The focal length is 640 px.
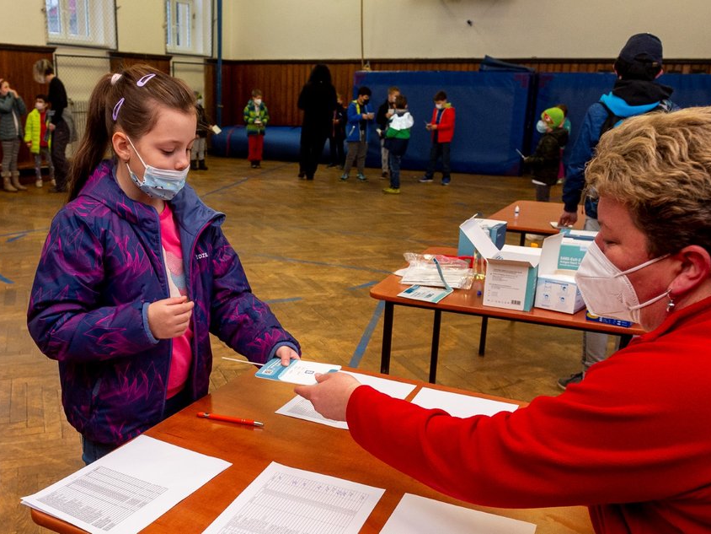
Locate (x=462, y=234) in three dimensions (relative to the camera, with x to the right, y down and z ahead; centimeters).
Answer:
(51, -16, 304)

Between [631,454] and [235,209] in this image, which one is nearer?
[631,454]

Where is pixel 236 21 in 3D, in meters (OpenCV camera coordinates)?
(-2.85, -5.87, 15.24)

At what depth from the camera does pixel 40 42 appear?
10060 millimetres

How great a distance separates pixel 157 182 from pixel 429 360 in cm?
242

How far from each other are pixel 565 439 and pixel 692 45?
12.6m

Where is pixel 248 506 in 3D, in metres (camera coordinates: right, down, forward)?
(-0.19, 0.43, 1.15)

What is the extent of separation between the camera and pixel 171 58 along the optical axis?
13219 millimetres

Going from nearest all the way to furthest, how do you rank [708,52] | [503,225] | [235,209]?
[503,225] → [235,209] → [708,52]

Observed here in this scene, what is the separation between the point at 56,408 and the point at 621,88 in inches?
130

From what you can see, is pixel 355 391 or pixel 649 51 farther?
pixel 649 51

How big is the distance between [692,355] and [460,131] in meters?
11.7

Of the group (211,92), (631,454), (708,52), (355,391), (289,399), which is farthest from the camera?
(211,92)

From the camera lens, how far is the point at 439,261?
286cm

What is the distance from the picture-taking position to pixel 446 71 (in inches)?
481

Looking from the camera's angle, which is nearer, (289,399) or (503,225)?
(289,399)

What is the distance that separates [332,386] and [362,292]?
3.57 metres

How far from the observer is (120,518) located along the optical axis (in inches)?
43.3

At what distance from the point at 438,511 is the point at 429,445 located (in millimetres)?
244

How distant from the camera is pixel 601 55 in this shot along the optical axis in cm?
1182

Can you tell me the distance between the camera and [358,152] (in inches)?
442

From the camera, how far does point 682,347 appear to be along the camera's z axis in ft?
2.60

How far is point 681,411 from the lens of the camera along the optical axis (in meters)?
0.76
